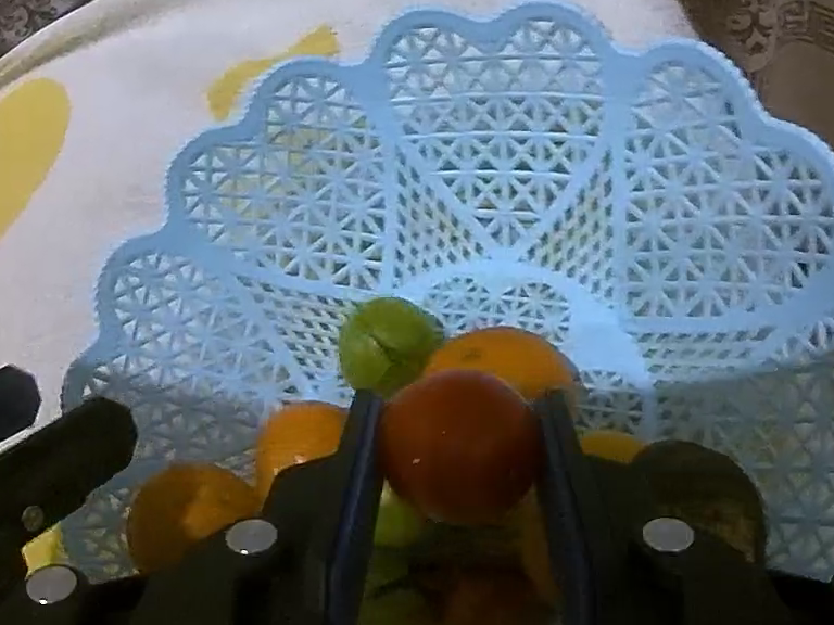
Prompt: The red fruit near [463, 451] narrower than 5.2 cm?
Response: Yes

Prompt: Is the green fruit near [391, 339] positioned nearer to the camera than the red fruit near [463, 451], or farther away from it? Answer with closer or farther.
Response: Farther

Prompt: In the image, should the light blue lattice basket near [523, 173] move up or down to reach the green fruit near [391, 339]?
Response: Down

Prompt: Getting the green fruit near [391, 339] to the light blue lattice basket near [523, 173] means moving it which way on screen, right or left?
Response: Right

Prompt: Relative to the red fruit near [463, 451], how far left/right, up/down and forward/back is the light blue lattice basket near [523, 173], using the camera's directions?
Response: Right: 1.9 cm, up: 5.4 cm, forward: 9.1 cm

